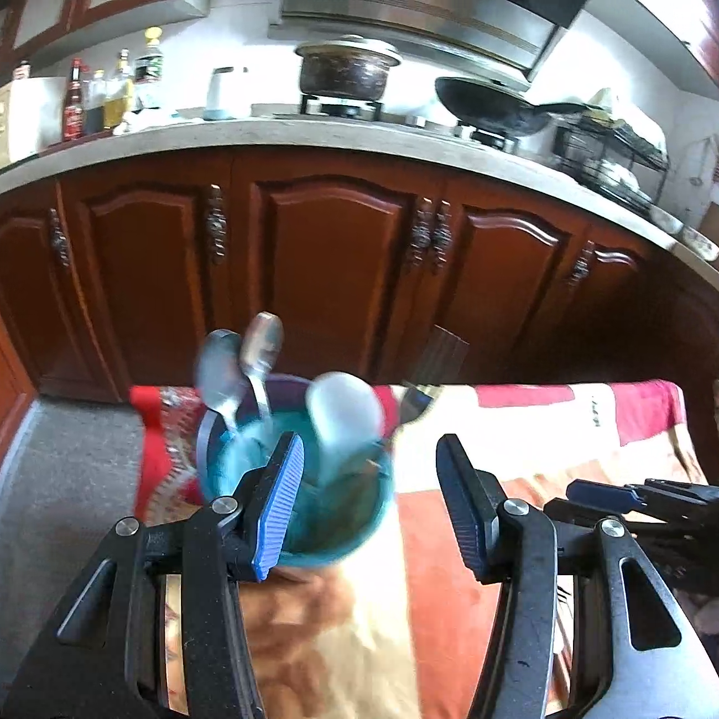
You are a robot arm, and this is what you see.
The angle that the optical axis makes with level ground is 41°.
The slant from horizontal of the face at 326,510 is 29°.
